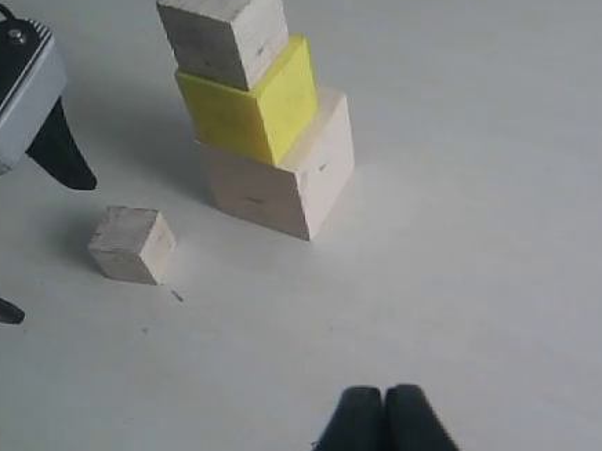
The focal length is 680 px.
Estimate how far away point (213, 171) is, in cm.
49.1
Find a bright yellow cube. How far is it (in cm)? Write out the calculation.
Position in the image: (256, 123)
Opposite edges: (195, 127), (315, 90)
Apparent span = √((315 − 195)² + (127 − 90)²) = 126 px
Actual span ≈ 8.3 cm
Depth = focal length × actual span ÷ apparent span = 680 × 8.3 ÷ 126 = 44.8 cm
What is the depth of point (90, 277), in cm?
51.0
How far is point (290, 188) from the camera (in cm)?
46.3
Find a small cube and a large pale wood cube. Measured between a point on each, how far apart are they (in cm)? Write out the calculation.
Small cube: at (133, 243), depth ≈ 47.3 cm
Large pale wood cube: at (221, 11), depth ≈ 36.6 cm
Offset across the image ≈ 15.0 cm
Depth offset = 47.3 − 36.6 = 10.7 cm
Distance = √(offset across the image² + depth offset²) = √(15.0² + 10.7²) = 18.4 cm
